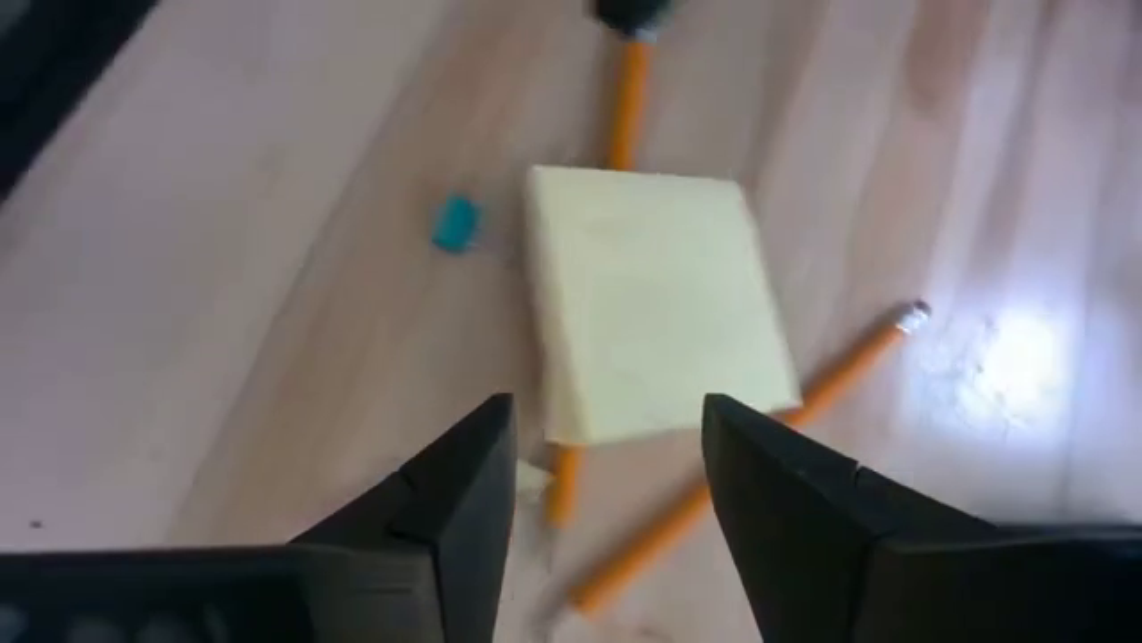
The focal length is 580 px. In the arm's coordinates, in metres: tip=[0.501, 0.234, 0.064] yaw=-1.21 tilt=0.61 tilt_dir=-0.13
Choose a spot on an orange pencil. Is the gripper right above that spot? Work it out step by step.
Orange pencil: at (596, 592)
Spot straight below the gripper: (543, 422)
Error right in the image ≈ 0.020 m
Error up in the image ≈ -0.049 m
Image right, in the arm's axes = (cos(yaw), sin(yaw)) = (cos(-1.21), sin(-1.21)) = (0.353, -0.936)
Image up, in the arm's axes = (-sin(yaw), cos(yaw)) = (0.936, 0.353)
Move = error right × image right + error up × image up = 0.020 × (0.353, -0.936) + (-0.049) × (0.936, 0.353) = (-0.039, -0.036) m
Goal = tip + move = (0.501, 0.234) + (-0.039, -0.036) = (0.462, 0.198) m
Distance to move = √((-0.039)² + (-0.036)²) = 0.053 m
Lined up (within 0.02 m)? 0.053 ≥ 0.02, so no
